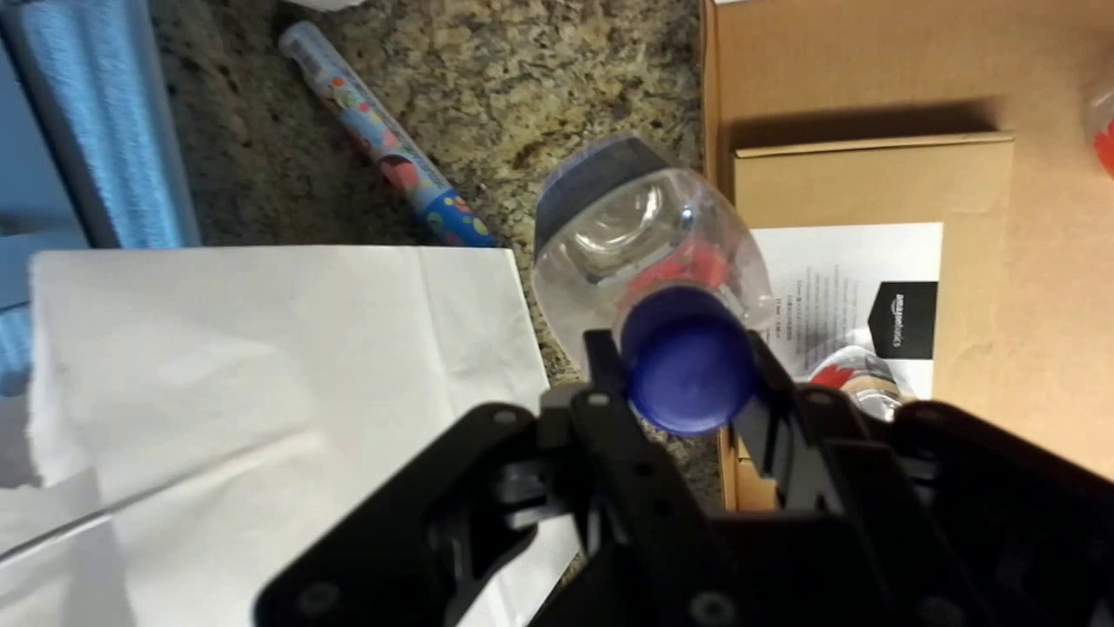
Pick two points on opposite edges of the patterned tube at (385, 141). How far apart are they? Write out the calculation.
Physical size ≈ 3.3 cm
Opposite edges: (370, 155), (402, 128)
Size in the image = sqrt((402 - 370)^2 + (155 - 128)^2) = 42 px
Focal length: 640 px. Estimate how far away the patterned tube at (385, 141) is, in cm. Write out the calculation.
Depth = focal length * physical size / size in the image = 640 * 3.3 / 42 = 50.3 cm
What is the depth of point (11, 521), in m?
0.17
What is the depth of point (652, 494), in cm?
9.3
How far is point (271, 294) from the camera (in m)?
0.24
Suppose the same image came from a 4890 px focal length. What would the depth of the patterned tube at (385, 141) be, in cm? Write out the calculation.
Depth = focal length * physical size / size in the image = 4890 * 3.3 / 42 = 384.2 cm
